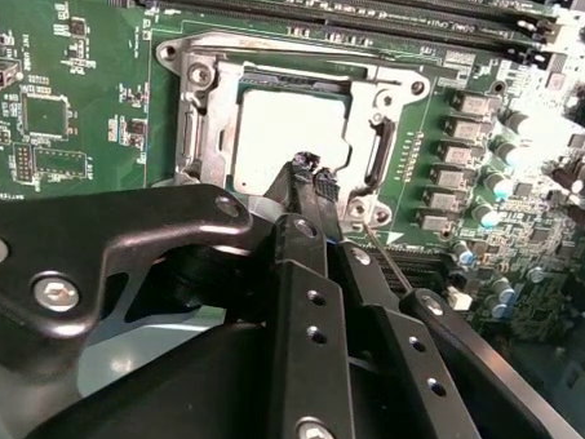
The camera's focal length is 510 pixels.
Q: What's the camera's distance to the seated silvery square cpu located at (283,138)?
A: It's roughly 19.5 cm from the lens.
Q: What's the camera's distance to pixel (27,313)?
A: It's roughly 6.6 cm from the lens.
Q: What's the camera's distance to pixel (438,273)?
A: It's roughly 23.8 cm from the lens.
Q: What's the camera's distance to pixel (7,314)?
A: It's roughly 6.5 cm from the lens.
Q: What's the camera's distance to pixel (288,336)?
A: It's roughly 8.2 cm from the lens.
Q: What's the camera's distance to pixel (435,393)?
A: It's roughly 8.3 cm from the lens.
